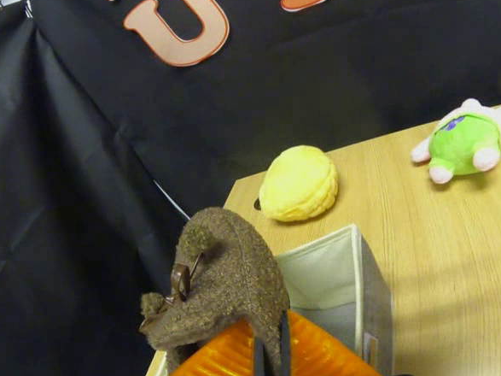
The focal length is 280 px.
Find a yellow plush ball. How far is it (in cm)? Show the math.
Location: (300, 183)
Edge pixels: (261, 184), (338, 184)
Span in the image = 338 − 261 = 77 px
Physical span ≈ 14.3 cm
Distance from the camera = focal length × physical span ÷ span in the image = 280 × 14.3 ÷ 77 = 52.0 cm
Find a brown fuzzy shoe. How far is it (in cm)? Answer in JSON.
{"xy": [223, 279], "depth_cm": 13.9}
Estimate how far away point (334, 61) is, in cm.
59.6
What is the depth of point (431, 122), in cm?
58.5
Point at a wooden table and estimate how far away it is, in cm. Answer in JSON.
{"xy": [487, 279], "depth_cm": 26.2}
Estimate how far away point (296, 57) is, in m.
0.613
